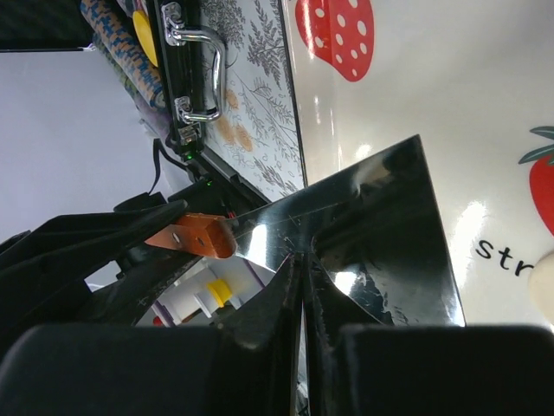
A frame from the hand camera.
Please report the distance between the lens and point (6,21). Roughly 46.9 centimeters.
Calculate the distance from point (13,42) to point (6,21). 2.8 centimeters
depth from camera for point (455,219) Depth: 18.3 centimeters.
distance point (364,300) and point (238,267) 55.2 centimeters
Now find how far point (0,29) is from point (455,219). That's roughly 55.9 centimeters.
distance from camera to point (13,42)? 49.1 centimeters.
